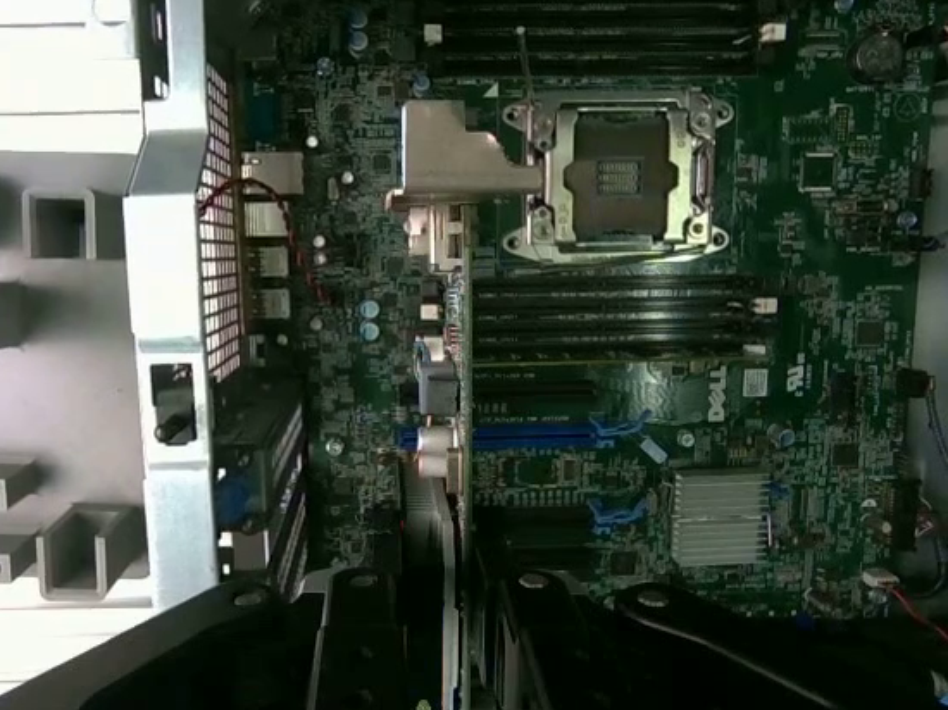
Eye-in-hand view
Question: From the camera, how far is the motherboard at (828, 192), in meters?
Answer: Maybe 0.30 m.

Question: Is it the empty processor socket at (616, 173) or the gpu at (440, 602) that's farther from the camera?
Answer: I think the empty processor socket.

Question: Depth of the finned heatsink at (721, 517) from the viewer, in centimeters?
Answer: Roughly 31 cm.

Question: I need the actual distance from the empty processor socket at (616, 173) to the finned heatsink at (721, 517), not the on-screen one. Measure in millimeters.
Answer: About 167 mm, straight-line.

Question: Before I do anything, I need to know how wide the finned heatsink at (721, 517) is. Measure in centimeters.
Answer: Probably around 4 cm.

